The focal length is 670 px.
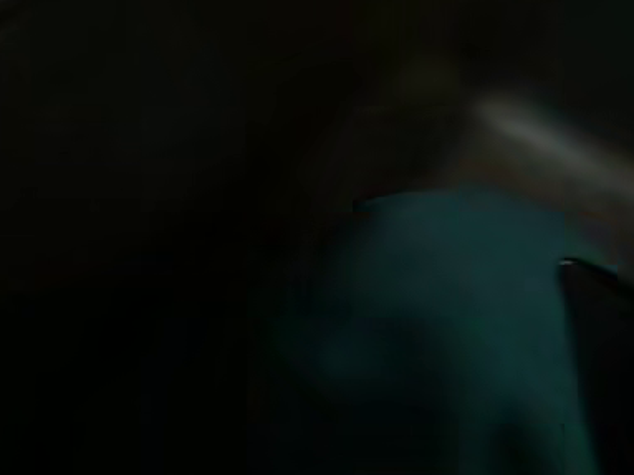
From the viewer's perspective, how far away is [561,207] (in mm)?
326

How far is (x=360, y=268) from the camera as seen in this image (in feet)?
0.94

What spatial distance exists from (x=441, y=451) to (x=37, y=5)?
19.5 cm

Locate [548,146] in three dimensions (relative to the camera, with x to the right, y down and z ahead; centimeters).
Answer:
(12.5, -4.9, 34.8)

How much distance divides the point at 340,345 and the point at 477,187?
10.6 cm

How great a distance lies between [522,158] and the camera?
34.5cm

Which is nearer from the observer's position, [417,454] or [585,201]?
[417,454]

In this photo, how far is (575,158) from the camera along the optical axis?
34.5cm

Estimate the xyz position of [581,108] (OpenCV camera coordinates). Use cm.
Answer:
(13.9, -6.8, 33.7)

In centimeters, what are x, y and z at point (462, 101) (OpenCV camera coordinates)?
(7.6, -7.1, 34.0)

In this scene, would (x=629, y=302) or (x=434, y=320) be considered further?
(x=434, y=320)

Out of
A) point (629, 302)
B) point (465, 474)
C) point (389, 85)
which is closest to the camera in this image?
point (629, 302)

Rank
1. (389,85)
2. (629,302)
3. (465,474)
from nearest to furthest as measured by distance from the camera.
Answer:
(629,302) < (465,474) < (389,85)

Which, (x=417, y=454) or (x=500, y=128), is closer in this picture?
(x=417, y=454)

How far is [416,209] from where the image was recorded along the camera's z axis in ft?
0.99

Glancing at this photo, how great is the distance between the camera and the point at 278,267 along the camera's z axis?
0.936 feet

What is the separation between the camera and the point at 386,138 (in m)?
0.32

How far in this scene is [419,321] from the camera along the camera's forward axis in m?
0.27

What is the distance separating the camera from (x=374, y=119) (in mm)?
325

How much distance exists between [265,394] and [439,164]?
138 mm

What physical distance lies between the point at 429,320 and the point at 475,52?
0.15 m

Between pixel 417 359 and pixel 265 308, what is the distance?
0.212 feet

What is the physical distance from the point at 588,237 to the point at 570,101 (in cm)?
7.6
